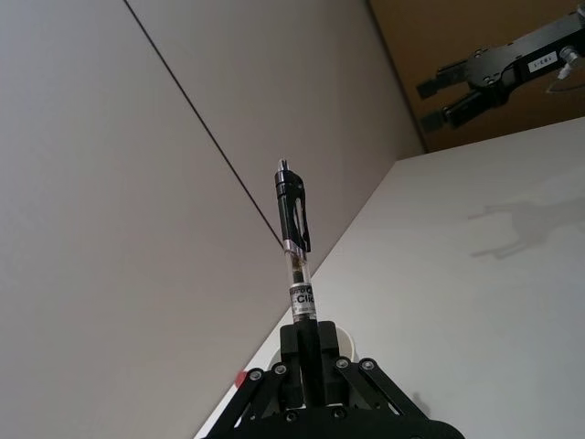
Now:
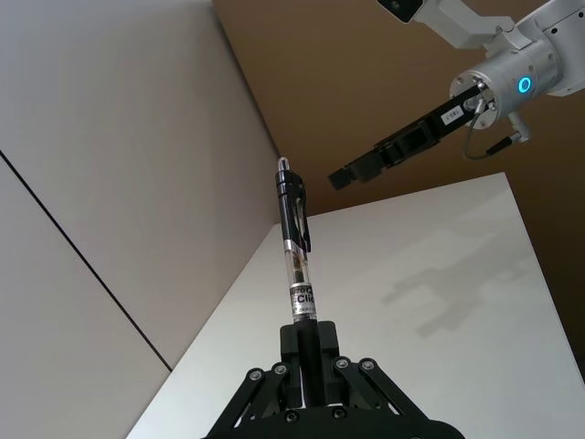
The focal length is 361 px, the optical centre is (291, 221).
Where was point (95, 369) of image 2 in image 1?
[243, 274]
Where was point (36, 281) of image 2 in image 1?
[203, 196]
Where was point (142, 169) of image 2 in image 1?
[280, 106]
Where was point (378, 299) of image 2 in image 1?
[510, 237]
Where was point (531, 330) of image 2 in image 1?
out of view
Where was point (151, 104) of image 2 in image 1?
[288, 45]
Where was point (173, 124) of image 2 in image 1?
[306, 65]
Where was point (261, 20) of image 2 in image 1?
out of view
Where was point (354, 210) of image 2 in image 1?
[484, 153]
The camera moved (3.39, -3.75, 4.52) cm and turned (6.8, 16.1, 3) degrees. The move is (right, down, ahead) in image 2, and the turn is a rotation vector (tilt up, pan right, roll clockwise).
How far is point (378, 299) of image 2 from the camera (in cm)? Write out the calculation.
Match in image 1: (510, 237)
Lens distortion: small
Without the rotation = (510, 237) rotated by (-6.8, -16.1, -3) degrees = (392, 268)
Shift in y = 268 - 299 = -31 px
Pixels from centre = 268 - 221 = 47 px
Depth = (focal length · move down - pixels from centre · move ahead) / shift = (361 · (-3.75) - 47 · 4.52) / (-31) = (-1353.75 - 212.44) / (-31) = -1566.19 / (-31) = 50.5 cm
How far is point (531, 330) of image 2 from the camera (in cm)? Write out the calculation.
Match in image 1: out of view, so can't triangulate
Depth by eye ≈ 37.4 cm
